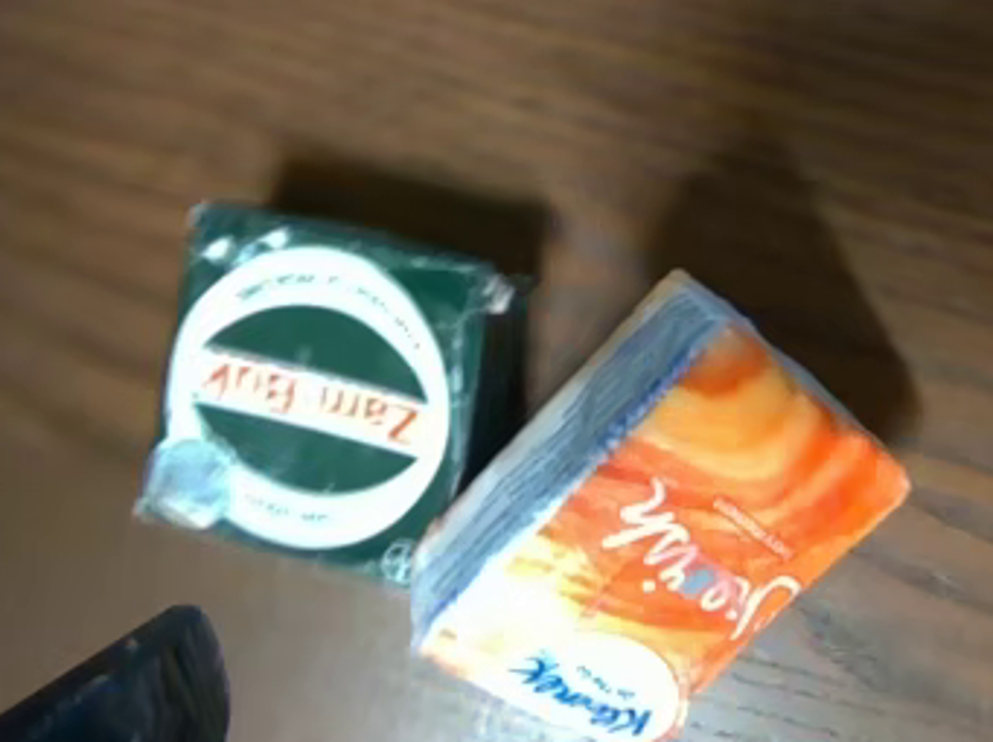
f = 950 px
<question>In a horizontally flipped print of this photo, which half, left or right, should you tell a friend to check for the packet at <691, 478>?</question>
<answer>left</answer>
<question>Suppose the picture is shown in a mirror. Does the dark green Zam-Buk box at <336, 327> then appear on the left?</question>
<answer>no</answer>
